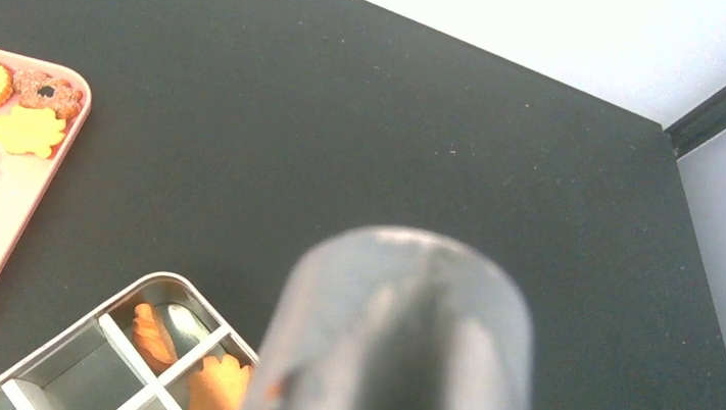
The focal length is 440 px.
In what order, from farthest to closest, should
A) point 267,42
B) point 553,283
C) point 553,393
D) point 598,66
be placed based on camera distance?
point 598,66
point 267,42
point 553,283
point 553,393

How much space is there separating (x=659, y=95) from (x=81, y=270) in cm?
65.7

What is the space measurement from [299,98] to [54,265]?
0.23 meters

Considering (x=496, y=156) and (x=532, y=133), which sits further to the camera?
(x=532, y=133)

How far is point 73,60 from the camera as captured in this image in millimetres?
341

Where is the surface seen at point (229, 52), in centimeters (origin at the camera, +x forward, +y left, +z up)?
(40.0, 12.4, 14.1)

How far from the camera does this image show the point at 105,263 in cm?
27.1

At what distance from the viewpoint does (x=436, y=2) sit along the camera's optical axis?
53.5 centimetres

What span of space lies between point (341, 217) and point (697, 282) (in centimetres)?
35.9

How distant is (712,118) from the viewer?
561 mm

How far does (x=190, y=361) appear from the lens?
0.22 metres

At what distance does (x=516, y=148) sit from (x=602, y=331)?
188 millimetres

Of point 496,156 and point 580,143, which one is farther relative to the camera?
point 580,143

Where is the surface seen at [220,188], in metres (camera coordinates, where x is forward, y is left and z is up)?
(0.326, 0.108, 0.013)

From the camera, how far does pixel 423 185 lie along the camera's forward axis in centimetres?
39.3

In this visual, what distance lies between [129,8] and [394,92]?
0.855 ft

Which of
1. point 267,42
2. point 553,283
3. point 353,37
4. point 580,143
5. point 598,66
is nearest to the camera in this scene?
point 553,283

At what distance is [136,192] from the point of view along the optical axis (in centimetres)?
30.2

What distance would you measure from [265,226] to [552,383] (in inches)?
9.51

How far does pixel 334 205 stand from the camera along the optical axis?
1.153 ft

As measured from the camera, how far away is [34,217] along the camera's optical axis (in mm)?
270

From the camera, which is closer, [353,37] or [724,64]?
[353,37]

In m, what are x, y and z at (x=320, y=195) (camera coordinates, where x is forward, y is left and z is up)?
(0.352, 0.035, 0.008)
